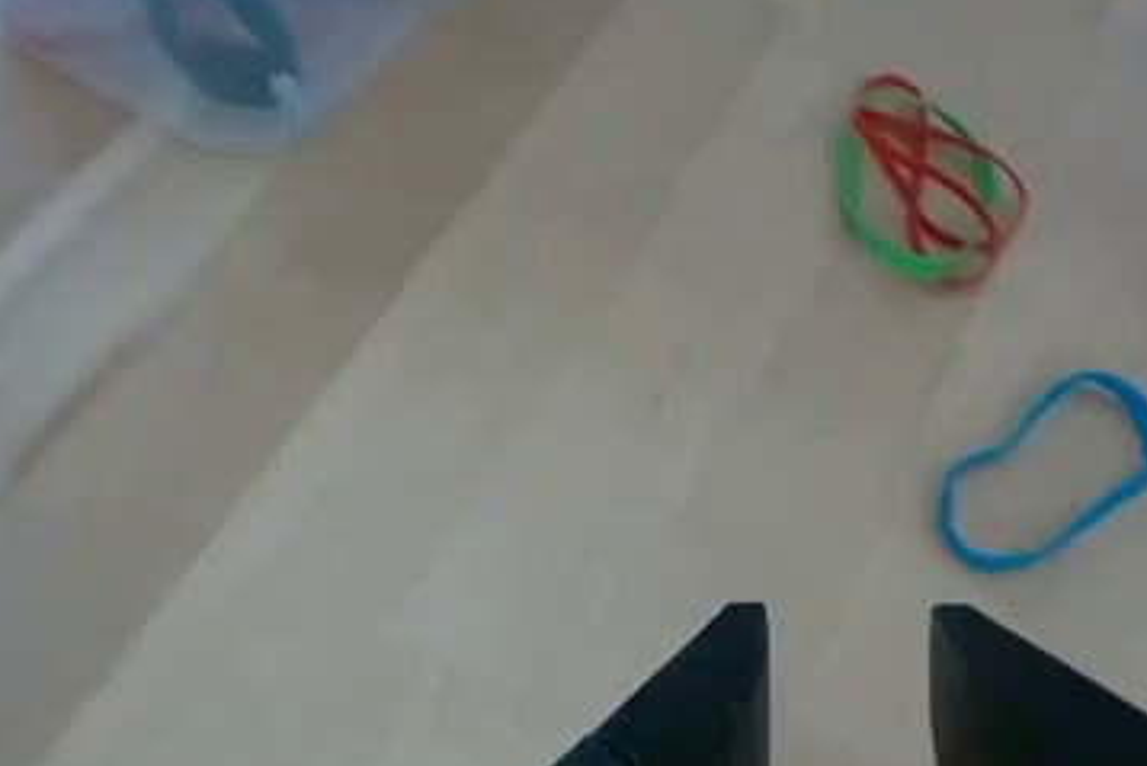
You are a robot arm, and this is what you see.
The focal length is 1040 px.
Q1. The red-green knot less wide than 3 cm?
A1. No.

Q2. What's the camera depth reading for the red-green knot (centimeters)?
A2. 31.1

